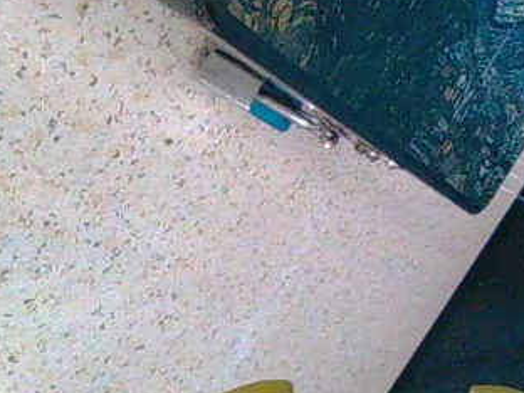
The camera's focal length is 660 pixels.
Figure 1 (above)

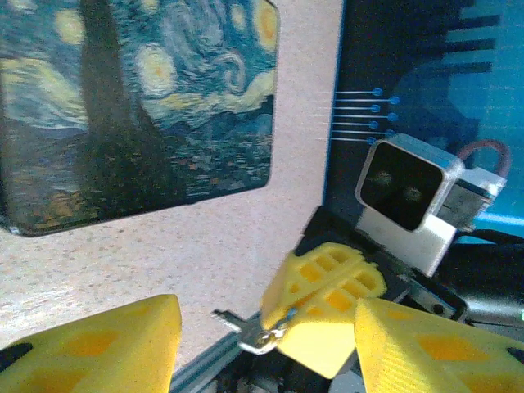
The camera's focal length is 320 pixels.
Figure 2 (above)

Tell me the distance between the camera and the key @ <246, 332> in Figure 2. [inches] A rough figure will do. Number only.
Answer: 6
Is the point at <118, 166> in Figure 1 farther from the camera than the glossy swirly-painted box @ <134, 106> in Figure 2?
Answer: Yes.
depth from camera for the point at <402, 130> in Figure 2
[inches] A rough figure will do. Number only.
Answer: 28
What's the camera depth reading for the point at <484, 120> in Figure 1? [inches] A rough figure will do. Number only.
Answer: 9
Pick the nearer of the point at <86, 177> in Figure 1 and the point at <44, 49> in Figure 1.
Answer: point at <44, 49> in Figure 1
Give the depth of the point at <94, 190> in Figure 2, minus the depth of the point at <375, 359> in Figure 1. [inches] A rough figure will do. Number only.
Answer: -18
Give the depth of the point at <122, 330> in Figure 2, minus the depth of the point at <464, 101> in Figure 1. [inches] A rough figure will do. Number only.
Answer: -6
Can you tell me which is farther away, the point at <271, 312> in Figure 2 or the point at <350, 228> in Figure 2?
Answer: point at <350, 228> in Figure 2
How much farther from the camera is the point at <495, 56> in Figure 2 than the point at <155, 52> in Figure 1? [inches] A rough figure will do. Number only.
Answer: 15
